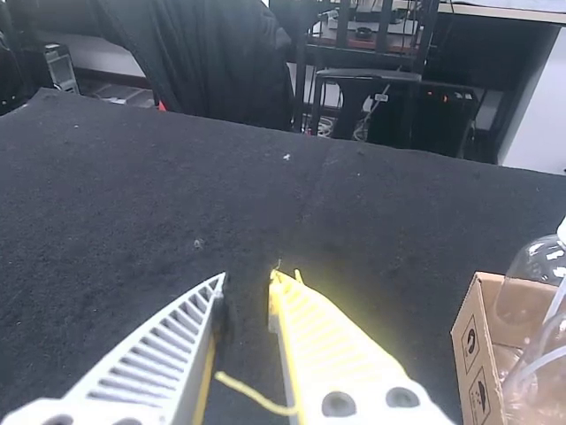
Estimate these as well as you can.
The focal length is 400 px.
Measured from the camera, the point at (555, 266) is 19.8 centimeters away.
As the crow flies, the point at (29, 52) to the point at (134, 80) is 52.0 centimeters.
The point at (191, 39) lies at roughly 82.3 centimeters from the camera.
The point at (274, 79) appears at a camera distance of 95.3 centimeters.
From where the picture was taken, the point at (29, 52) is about 168.0 centimeters away.
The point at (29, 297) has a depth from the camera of 29.0 centimeters.
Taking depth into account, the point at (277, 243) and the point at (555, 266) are 19.7 centimeters apart.
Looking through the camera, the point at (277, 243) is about 34.1 centimeters away.
